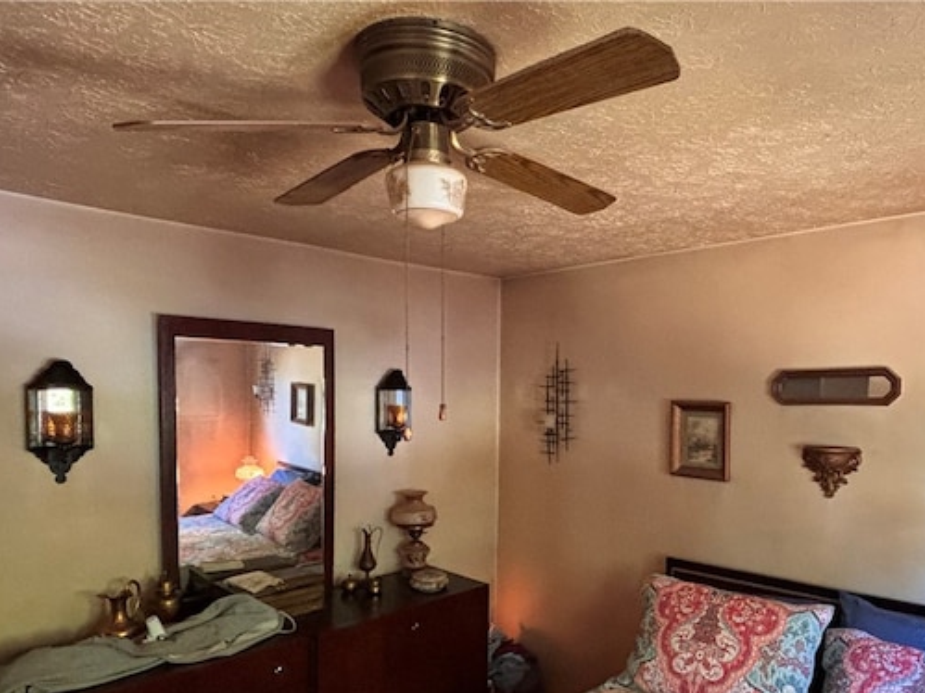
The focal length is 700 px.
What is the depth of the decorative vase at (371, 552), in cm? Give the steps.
Opposite edges: (371, 525), (367, 579)
Physical size ≈ 25.5 cm
Apparent size = √((371 − 367)² + (579 − 525)²) = 54 px
Distance from the camera = focal length × physical size / apparent size = 700 × 25.5 / 54 = 330.6 cm
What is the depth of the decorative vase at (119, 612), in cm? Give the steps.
Opposite edges: (119, 578), (119, 637)
Physical size ≈ 20.9 cm
Apparent size = 637 − 578 = 59 px
Distance from the camera = focal length × physical size / apparent size = 700 × 20.9 / 59 = 248.0 cm
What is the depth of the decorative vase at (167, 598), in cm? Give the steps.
Opposite edges: (167, 576), (165, 622)
Physical size ≈ 17.0 cm
Apparent size = √((167 − 165)² + (622 − 576)²) = 46 px
Distance from the camera = focal length × physical size / apparent size = 700 × 17.0 / 46 = 258.7 cm
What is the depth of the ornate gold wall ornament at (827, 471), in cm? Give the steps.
Opposite edges: (800, 457), (862, 457)
Physical size ≈ 23.2 cm
Apparent size = 862 − 800 = 62 px
Distance from the camera = focal length × physical size / apparent size = 700 × 23.2 / 62 = 261.9 cm
